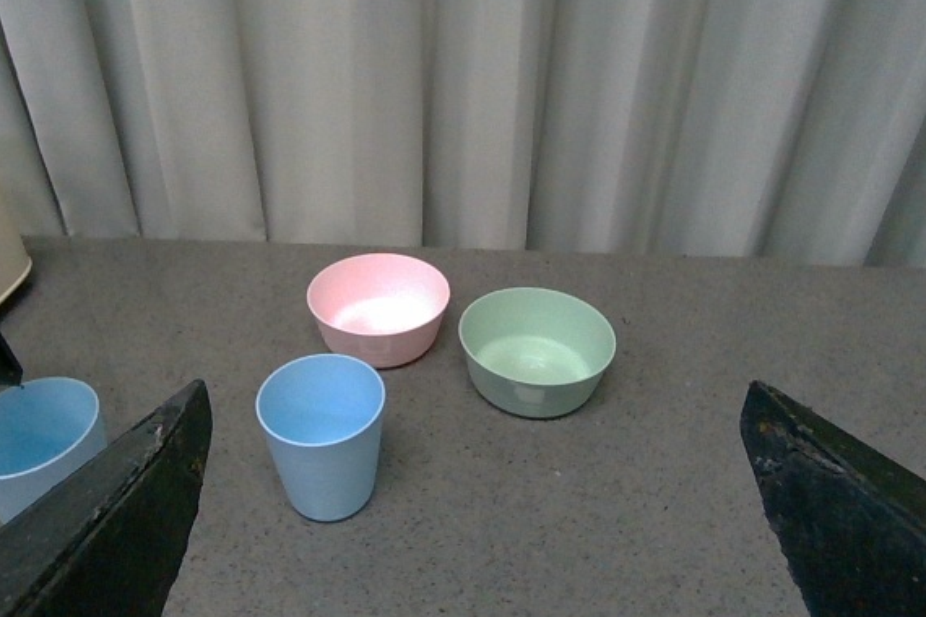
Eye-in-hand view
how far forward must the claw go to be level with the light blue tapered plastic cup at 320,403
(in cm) Around 24.5 cm to go.
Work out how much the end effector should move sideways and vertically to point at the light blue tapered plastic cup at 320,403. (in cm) 6.8 cm to the left and 23.1 cm down, then it's aligned.
